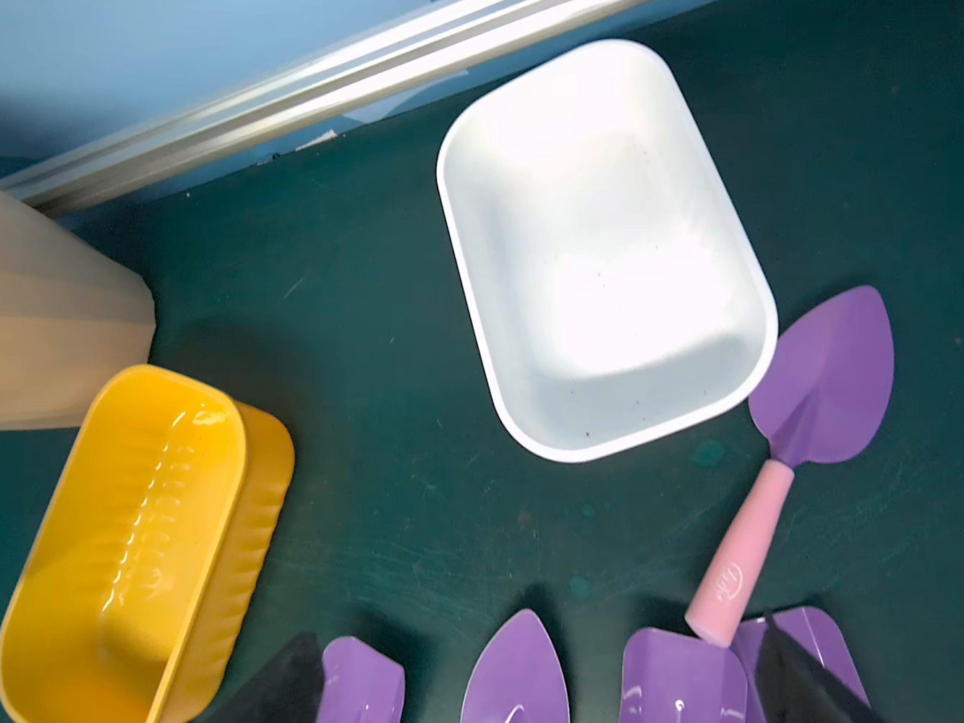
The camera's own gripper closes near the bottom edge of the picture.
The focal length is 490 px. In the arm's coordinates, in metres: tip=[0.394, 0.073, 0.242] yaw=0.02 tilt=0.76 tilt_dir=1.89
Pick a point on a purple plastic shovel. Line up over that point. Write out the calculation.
Purple plastic shovel: pixel (817, 405)
Spot straight below the gripper: (631, 576)
Gap right in the picture: about 0.116 m
Gap up in the picture: about 0.096 m
Picture right, in the arm's axes = (cos(yaw), sin(yaw)) = (cos(0.02), sin(0.02)) = (1.000, 0.020)
Picture up, in the arm's axes = (-sin(yaw), cos(yaw)) = (-0.020, 1.000)
Move = gap right * picture right + gap up * picture up = 0.116 * (1.000, 0.020) + 0.096 * (-0.020, 1.000) = (0.114, 0.098) m
Goal = tip + move = (0.394, 0.073) + (0.114, 0.098) = (0.508, 0.171) m
Length of the move = sqrt(0.114^2 + 0.098^2) = 0.150 m
Lined up to begin with (within 0.02 m)? 0.150 >= 0.02, so no
